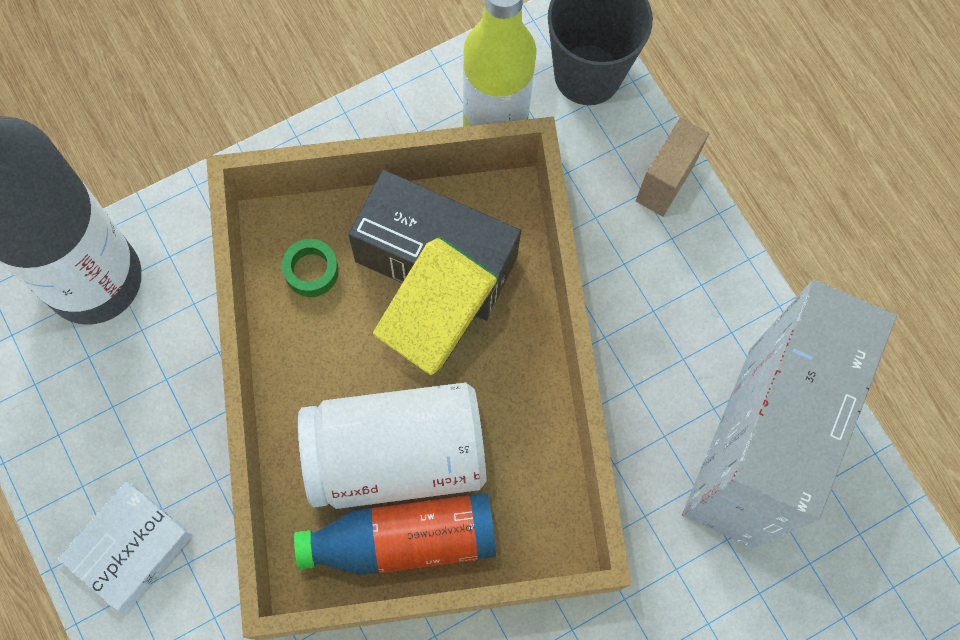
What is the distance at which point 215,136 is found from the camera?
2.08m

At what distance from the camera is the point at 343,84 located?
2110 mm

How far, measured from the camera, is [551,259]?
1077 millimetres

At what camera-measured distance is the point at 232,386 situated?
97.1 cm

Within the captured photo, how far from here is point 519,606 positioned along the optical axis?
99.9 centimetres

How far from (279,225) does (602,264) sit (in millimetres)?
293

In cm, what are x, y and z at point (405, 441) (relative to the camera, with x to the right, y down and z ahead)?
(-5.8, 9.5, 94.4)

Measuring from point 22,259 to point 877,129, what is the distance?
5.303ft

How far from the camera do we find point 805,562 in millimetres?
1014

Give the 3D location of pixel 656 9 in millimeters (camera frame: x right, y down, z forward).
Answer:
(316, -557, 2162)

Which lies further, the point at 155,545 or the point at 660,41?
the point at 660,41

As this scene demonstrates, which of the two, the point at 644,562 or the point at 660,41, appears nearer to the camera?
the point at 644,562

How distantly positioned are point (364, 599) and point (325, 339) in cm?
22.6

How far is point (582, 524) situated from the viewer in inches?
40.01

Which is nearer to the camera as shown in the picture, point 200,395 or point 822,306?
point 822,306

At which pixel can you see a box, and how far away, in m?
(422,221), 1.013 m

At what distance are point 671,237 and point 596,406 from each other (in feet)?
0.67

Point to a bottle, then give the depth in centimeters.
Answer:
(498, 66), 96.6 centimeters

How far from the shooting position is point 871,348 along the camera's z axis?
2.824ft
